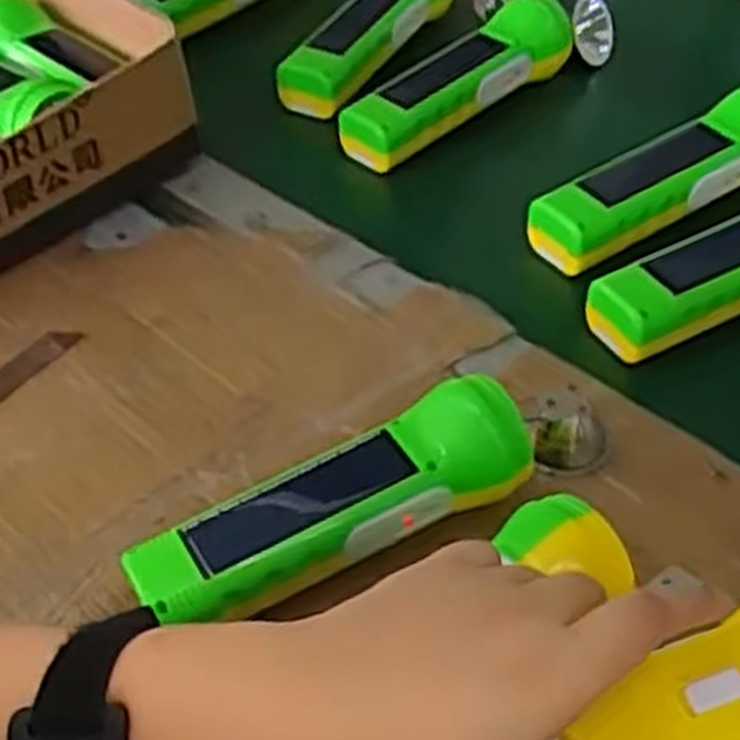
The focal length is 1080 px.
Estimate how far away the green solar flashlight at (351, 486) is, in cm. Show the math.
Edge pixels: (141, 606), (518, 406)
Physical span ~ 17.0 cm
Span in the image = sqrt((518 - 141)**2 + (606 - 406)**2) = 427 px
Distance from the camera = focal length * physical span / span in the image = 1080 * 17.0 / 427 = 43.0 cm
